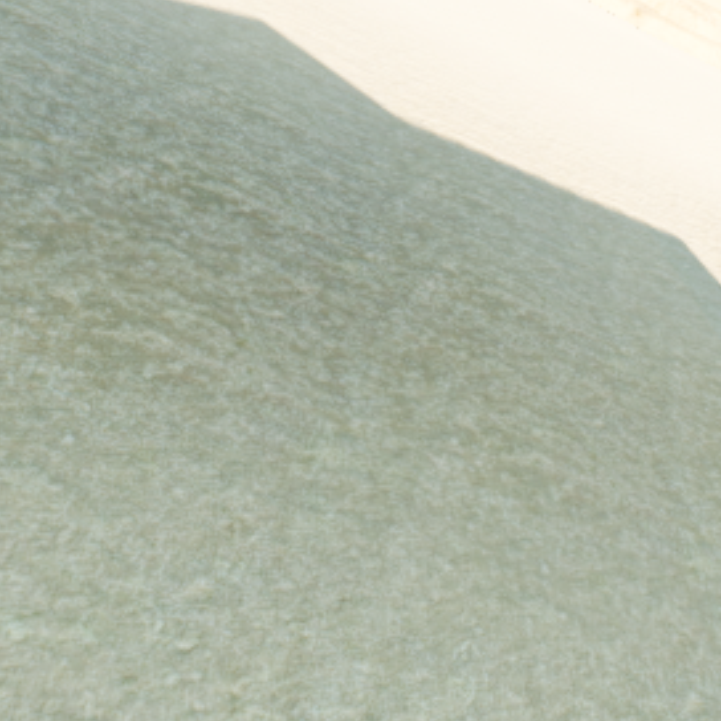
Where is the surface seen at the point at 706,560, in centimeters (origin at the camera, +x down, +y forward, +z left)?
(193, 767, -334)

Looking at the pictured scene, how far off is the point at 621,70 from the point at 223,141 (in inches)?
1428

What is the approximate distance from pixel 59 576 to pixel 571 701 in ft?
11.1

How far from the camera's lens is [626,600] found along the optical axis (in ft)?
22.3

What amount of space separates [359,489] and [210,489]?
1184 mm

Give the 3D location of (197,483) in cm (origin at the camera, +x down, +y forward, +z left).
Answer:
(88, 634, 109)

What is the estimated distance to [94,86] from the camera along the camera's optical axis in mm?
12126

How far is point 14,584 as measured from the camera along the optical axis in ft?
17.0

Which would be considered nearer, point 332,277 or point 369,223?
point 332,277

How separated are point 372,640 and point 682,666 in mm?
2610

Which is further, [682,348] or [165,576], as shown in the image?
[682,348]

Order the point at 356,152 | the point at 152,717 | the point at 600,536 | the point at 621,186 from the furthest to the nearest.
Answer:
the point at 621,186 > the point at 356,152 > the point at 600,536 > the point at 152,717

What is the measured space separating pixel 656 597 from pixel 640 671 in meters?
0.97

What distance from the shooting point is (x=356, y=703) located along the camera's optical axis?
17.0 ft

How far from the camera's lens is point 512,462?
26.1 ft

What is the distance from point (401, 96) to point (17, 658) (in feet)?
51.6

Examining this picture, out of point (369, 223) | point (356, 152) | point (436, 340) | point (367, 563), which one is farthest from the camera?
point (356, 152)

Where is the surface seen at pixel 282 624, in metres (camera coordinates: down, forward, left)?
(1.67, 5.51, 0.44)

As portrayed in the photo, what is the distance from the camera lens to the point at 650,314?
42.5 feet

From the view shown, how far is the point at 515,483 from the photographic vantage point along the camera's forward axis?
25.2 feet

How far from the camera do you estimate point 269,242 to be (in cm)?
1007

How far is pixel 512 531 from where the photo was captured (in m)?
7.07

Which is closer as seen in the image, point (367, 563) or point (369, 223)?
point (367, 563)
